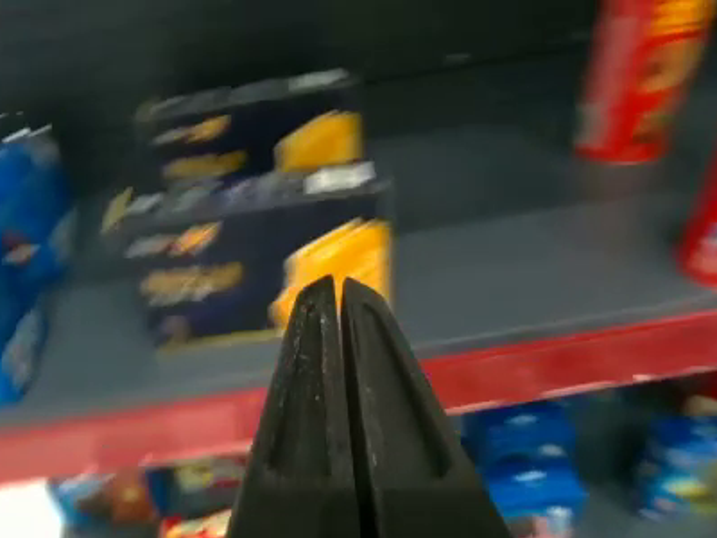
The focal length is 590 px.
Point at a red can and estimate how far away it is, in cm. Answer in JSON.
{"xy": [649, 43], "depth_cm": 42.4}
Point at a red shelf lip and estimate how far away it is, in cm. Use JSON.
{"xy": [151, 436], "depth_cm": 35.3}
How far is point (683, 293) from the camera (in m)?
0.378
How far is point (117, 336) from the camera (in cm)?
38.8
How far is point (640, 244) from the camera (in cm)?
41.7
